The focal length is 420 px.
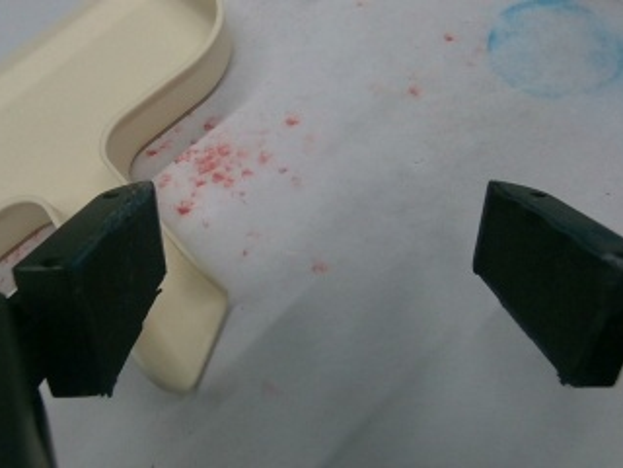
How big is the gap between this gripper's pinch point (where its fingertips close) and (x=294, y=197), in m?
0.036

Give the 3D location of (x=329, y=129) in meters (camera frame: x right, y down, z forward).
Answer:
(0.007, -0.037, 0.152)

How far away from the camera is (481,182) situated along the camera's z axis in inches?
5.36

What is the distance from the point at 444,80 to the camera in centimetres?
15.5

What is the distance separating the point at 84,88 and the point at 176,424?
0.146 metres

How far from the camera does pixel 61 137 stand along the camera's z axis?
169 mm

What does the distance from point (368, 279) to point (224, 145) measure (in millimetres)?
74

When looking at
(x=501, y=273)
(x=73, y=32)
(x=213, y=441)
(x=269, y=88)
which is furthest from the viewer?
(x=73, y=32)

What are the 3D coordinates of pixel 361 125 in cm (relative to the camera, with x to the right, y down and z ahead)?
(1.8, -3.9, 15.1)

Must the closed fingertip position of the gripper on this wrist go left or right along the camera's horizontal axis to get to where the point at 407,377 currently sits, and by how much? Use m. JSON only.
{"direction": "right", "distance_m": 0.025}

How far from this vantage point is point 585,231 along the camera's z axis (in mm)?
75

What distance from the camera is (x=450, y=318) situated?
0.120 meters

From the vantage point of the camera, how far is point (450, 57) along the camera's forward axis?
0.522ft

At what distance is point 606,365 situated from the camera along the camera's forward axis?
0.240 feet

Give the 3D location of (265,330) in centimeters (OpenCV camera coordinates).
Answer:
(-1.4, 2.9, 12.5)

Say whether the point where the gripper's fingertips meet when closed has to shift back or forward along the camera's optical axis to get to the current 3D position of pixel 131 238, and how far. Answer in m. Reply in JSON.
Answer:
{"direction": "back", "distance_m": 0.023}

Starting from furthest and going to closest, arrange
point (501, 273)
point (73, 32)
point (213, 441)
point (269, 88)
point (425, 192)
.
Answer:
point (73, 32)
point (269, 88)
point (425, 192)
point (213, 441)
point (501, 273)

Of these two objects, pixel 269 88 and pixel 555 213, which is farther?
pixel 269 88

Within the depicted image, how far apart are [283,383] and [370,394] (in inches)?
0.96

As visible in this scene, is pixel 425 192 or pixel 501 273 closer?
pixel 501 273

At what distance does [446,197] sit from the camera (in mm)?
135

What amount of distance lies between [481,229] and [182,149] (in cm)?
11.1

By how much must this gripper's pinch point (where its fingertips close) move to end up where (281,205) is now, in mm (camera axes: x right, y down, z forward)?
(-11, -5, 34)

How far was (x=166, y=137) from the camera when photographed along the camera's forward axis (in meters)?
0.162

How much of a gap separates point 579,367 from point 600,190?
0.257 ft

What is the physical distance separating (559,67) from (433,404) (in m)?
0.123
